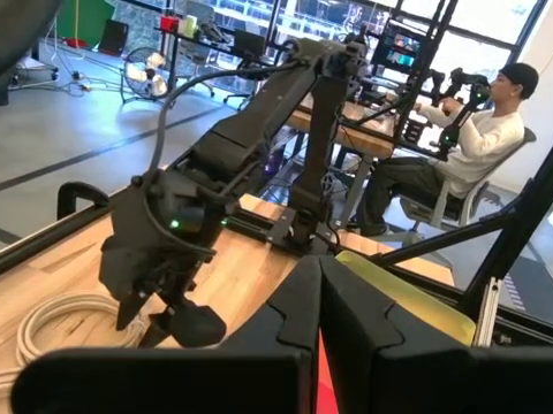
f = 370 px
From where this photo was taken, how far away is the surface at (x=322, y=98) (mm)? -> 600 mm
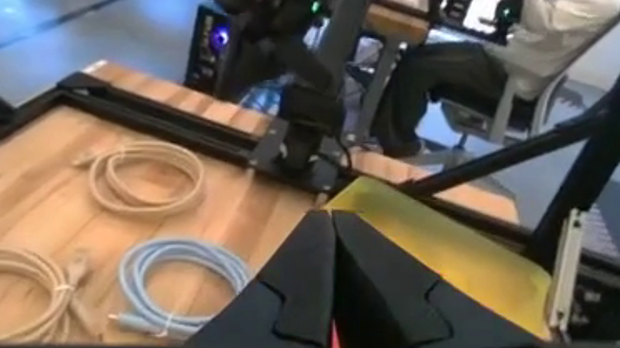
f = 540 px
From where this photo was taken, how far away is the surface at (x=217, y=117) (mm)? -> 897 mm
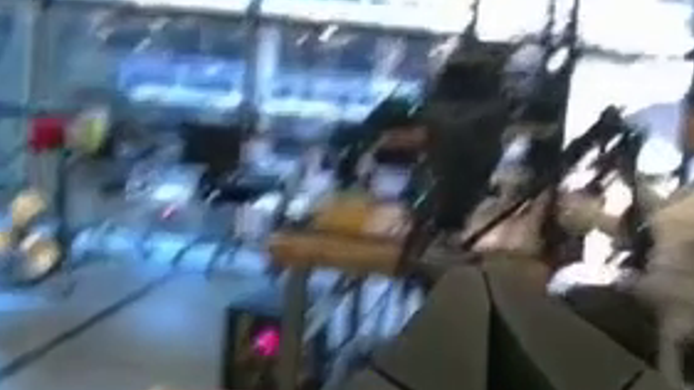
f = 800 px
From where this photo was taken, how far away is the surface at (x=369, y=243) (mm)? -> 2268 mm
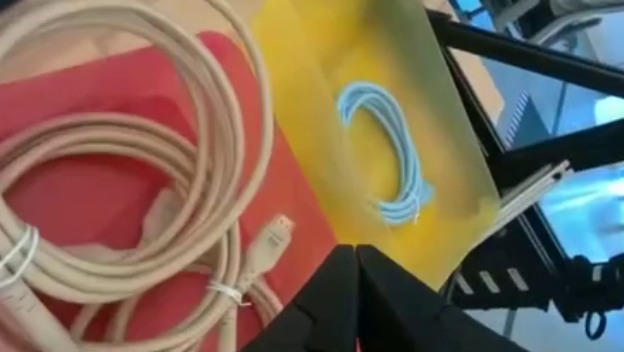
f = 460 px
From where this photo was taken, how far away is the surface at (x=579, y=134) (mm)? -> 519 mm
